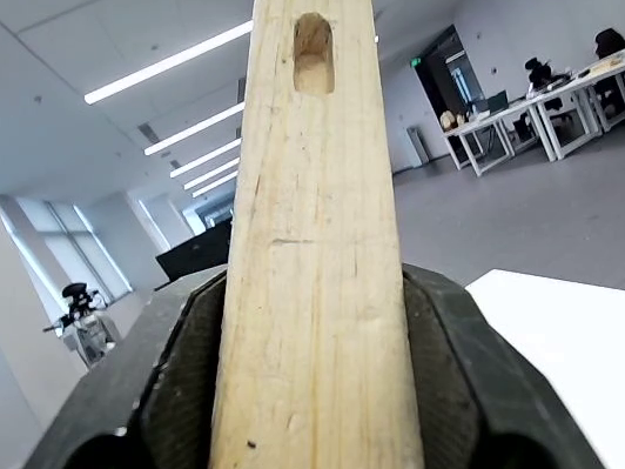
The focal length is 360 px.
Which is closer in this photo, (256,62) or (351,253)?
(351,253)

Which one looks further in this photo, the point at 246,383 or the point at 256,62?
the point at 256,62

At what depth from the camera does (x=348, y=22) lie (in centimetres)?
11.2

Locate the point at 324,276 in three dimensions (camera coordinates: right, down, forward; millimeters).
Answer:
(3, 9, 78)

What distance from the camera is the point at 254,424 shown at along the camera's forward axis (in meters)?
0.063

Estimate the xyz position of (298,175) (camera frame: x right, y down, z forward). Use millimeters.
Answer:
(-3, -14, 89)

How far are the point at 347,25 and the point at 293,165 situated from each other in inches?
2.05

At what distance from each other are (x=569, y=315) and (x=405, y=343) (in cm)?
58.6

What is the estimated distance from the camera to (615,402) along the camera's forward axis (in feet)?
1.208

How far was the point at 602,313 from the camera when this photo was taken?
493 mm

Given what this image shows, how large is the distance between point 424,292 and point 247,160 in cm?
5.3

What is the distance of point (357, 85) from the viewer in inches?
4.03

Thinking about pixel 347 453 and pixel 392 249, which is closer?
pixel 347 453

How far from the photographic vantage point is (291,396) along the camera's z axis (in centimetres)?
6.6

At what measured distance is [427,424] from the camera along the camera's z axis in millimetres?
63

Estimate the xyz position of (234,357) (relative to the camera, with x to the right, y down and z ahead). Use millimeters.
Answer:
(-15, 24, 69)

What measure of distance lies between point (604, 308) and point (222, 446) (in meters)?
0.618

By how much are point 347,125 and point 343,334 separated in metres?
0.055

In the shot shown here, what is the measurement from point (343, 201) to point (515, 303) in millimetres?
642

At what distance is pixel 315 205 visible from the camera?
0.282 ft

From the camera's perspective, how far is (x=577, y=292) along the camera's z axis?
560mm
